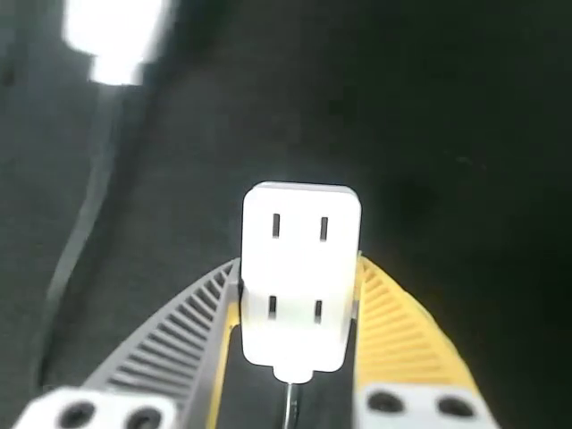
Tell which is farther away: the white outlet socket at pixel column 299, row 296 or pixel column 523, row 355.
pixel column 523, row 355
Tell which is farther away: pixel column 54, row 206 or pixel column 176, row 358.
pixel column 54, row 206
